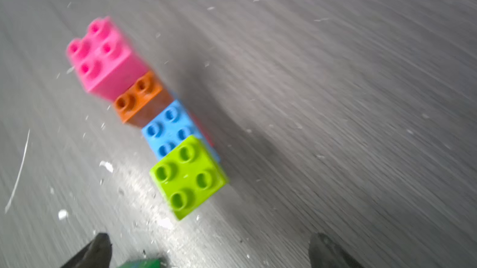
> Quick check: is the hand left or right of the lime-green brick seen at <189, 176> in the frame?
Right
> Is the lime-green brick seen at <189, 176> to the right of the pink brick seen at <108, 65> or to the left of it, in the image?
Right
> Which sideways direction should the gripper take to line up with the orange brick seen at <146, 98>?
Left
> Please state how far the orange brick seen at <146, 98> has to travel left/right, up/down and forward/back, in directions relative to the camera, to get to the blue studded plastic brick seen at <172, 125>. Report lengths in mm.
14 mm right, 16 mm down, 11 mm forward
